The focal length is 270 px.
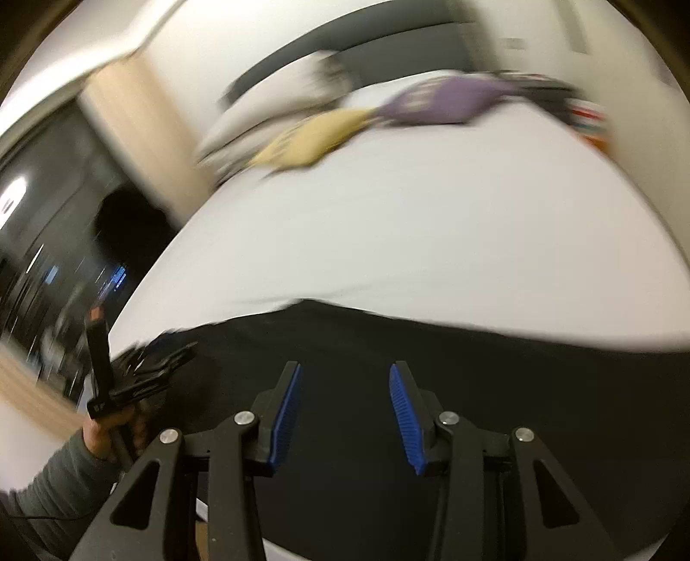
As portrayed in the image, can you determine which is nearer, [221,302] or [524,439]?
[524,439]

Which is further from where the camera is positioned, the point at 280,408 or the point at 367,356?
the point at 367,356

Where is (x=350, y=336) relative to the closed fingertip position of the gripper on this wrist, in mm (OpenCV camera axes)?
(6, 8, 194)

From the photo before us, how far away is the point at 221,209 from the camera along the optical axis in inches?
47.72

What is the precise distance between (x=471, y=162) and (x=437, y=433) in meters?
0.624

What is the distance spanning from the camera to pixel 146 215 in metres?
1.623

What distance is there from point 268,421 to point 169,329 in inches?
28.68

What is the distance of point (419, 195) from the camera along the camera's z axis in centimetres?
50.1

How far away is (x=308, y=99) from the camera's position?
51.26 inches

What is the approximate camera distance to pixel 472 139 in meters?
0.589

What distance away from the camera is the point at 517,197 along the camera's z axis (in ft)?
1.243

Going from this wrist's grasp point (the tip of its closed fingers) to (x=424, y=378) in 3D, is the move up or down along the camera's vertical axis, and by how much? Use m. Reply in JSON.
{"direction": "down", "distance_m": 0.038}

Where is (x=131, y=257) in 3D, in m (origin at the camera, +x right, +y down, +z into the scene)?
(-1.699, -0.336, 1.607)

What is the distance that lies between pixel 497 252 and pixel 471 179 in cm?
23.3

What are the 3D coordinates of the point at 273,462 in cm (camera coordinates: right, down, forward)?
(-2.1, 4.8, 6.7)

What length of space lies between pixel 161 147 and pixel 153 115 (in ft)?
1.415

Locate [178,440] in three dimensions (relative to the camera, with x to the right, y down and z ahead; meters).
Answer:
(-0.054, 0.045, 0.065)

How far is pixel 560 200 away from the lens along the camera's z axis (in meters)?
0.327

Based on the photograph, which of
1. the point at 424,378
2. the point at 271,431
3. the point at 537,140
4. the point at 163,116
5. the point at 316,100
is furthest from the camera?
the point at 163,116

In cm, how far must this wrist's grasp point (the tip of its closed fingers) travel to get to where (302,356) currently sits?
20.9

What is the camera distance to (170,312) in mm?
701

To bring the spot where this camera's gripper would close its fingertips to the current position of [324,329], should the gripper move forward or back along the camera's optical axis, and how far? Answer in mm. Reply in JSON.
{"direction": "forward", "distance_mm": 220}

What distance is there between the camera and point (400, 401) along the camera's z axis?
0.329 ft

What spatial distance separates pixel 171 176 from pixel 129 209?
28.09 inches

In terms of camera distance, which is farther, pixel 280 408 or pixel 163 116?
pixel 163 116

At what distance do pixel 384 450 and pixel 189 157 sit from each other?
301.5cm

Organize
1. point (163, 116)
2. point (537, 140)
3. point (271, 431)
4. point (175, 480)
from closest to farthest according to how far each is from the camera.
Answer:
1. point (175, 480)
2. point (271, 431)
3. point (537, 140)
4. point (163, 116)
